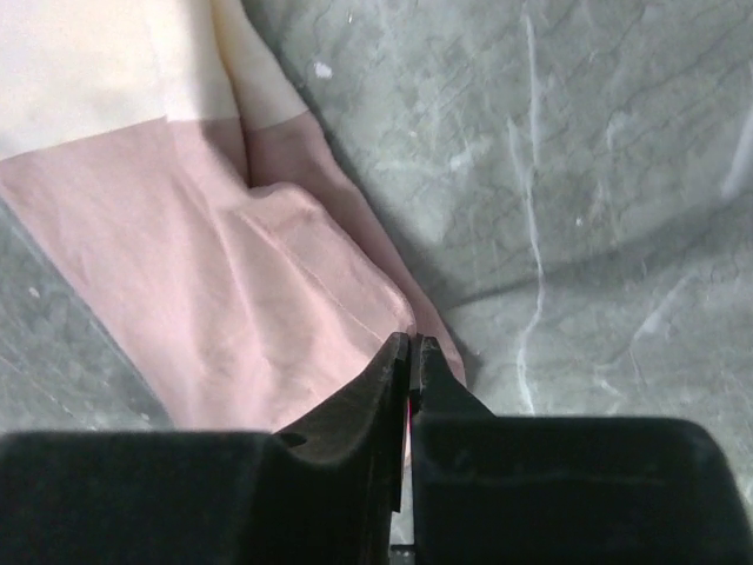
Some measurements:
(1) How far is the cloth at pixel (122,112) from my fingertips in inches? Format: JSON
Solution: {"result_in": 4}
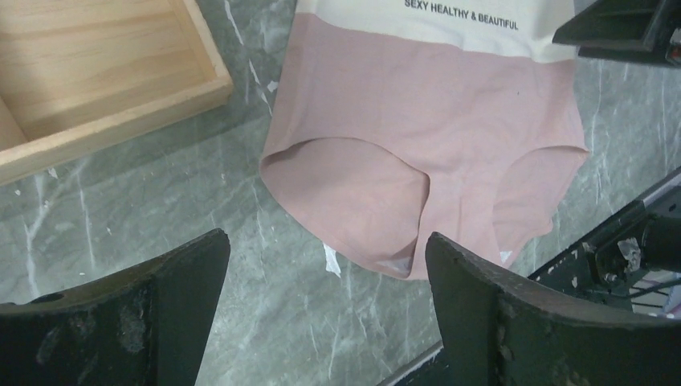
(2) How far is the pink underwear at pixel (424,144) from my fingertips in inches? Format: JSON
Solution: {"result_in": 7}
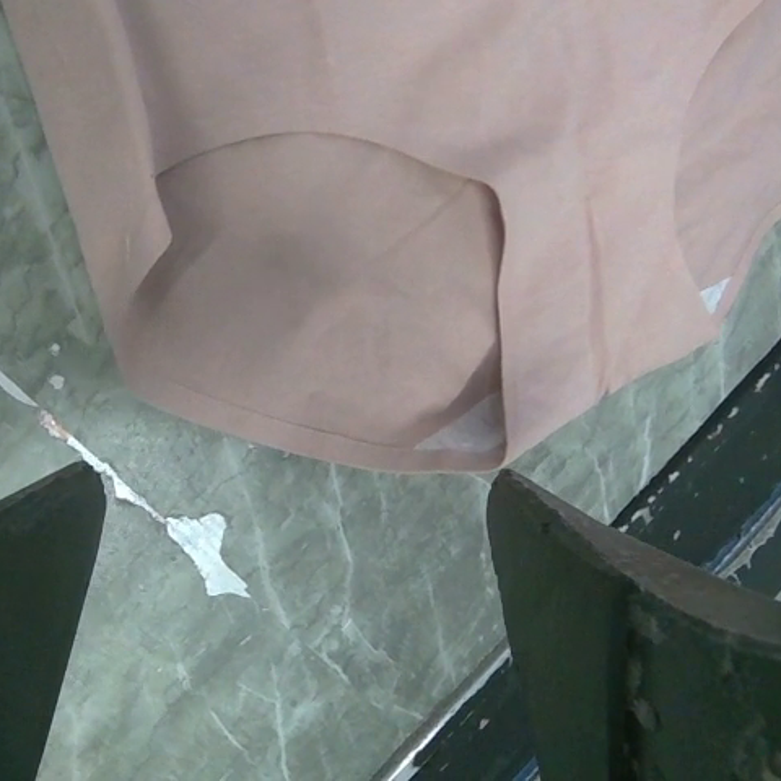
(3) How far is the pale pink underwear at pixel (425,202) from my fingertips in inches? Format: JSON
Solution: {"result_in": 4}
